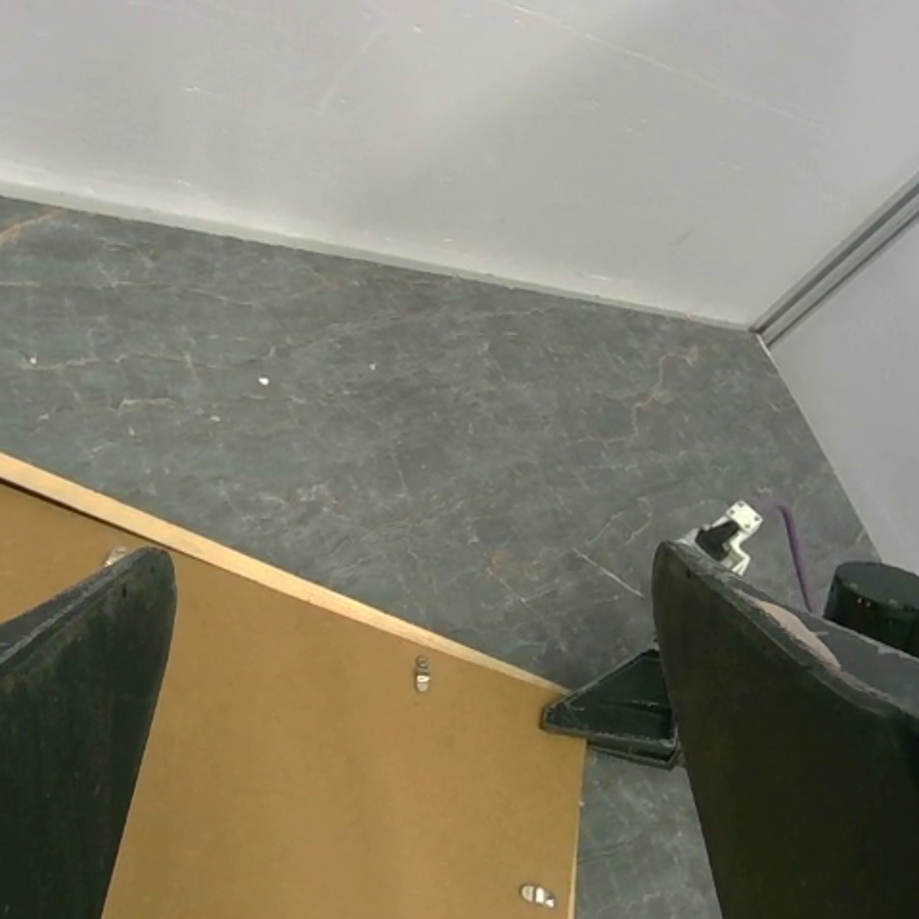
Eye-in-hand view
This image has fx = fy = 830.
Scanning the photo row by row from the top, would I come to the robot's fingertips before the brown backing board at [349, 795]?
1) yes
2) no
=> 1)
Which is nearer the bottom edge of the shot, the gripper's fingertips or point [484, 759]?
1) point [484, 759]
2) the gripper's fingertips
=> 1)
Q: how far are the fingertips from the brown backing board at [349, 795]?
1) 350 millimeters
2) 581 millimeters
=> 1)
